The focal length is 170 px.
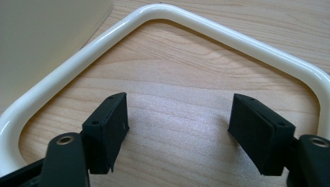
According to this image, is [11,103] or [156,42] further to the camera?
[156,42]

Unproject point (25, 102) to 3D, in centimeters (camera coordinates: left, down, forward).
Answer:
(8.6, 0.6, 10.3)

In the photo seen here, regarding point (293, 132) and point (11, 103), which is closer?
point (293, 132)

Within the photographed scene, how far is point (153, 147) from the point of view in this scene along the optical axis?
100mm

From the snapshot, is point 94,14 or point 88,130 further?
point 94,14

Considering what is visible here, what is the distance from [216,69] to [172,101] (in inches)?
1.74

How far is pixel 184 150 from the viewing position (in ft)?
0.326

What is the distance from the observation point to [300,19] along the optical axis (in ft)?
0.524

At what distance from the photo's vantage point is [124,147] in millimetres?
100

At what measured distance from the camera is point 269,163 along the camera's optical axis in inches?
2.70

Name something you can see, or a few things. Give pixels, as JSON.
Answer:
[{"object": "ring", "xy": [163, 10]}]

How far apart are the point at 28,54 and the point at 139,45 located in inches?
2.95

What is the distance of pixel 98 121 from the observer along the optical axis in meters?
0.064

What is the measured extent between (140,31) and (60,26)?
0.062 meters

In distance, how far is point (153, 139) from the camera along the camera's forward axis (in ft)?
0.335

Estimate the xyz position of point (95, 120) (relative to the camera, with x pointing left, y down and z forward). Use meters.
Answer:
(0.026, 0.010, 0.064)

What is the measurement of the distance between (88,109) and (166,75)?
5.9cm

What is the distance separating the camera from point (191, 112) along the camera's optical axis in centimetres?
11.1
